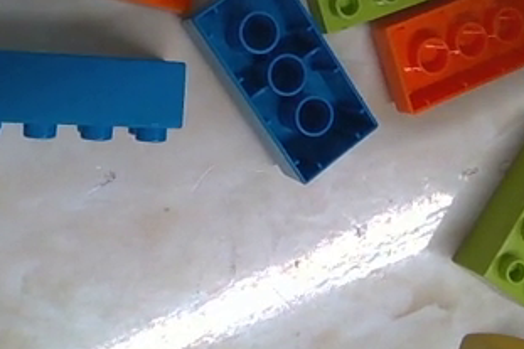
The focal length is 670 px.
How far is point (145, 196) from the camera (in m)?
0.222
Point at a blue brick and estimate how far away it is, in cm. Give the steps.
Pixel: (258, 34)
Edge pixels: (243, 103), (326, 45)
Apparent span = sqrt((326 - 243)^2 + (103 - 45)^2) = 101 px
True span: about 3.3 cm
Distance from the camera = focal length * true span / apparent span = 670 * 3.3 / 101 = 21.9 cm
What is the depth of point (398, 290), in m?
0.249
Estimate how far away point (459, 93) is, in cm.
23.1
